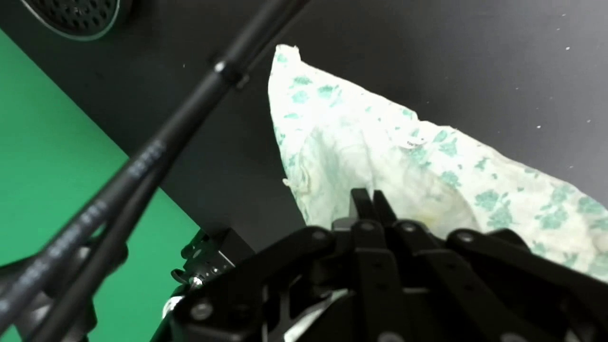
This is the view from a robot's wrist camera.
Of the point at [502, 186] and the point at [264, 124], the point at [264, 124] is lower.
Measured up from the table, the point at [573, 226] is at 4.6 inches.
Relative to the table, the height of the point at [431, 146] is 1.6 inches.
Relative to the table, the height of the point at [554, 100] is 0.0 inches.
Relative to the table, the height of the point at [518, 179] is 3.1 inches.
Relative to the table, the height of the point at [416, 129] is 1.1 inches.
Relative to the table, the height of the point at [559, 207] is 4.0 inches.
